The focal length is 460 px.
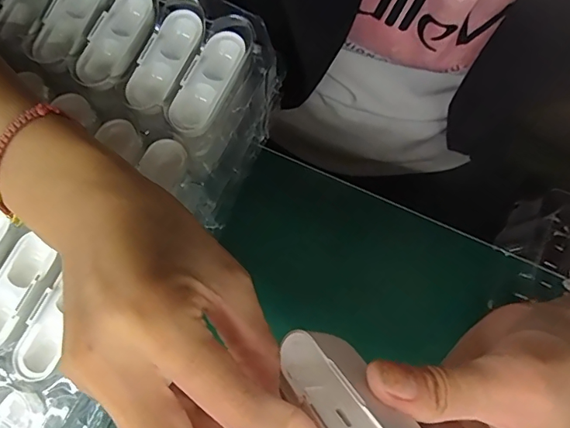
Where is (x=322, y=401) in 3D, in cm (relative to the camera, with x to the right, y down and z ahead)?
(1.5, 7.6, 18.5)

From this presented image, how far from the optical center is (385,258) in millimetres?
347

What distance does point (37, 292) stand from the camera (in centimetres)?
22.4

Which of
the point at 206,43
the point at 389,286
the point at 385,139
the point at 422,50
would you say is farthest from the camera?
the point at 385,139

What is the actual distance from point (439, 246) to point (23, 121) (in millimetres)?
277

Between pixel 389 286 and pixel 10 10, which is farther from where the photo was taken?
pixel 389 286

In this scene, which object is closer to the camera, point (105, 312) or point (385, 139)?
point (105, 312)

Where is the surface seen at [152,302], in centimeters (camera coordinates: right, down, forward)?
(-3.9, 2.6, 13.2)

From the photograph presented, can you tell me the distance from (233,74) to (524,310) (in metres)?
0.193

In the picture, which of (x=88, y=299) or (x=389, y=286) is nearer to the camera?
(x=88, y=299)

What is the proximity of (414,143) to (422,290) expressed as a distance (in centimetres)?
15.5

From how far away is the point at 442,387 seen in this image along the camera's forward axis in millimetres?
171

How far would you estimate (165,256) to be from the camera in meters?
0.150

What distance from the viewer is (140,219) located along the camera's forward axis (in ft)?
0.529

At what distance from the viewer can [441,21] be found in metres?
0.277

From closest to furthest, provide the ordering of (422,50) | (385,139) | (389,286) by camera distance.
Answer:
(422,50), (389,286), (385,139)

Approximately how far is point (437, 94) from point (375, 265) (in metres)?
0.156

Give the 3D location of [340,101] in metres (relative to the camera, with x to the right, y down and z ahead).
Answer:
(0.045, -0.094, 0.401)

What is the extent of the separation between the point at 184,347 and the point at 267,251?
0.704 feet

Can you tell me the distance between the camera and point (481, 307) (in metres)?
0.323

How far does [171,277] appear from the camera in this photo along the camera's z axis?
0.468 feet

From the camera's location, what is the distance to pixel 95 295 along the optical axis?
13.9cm
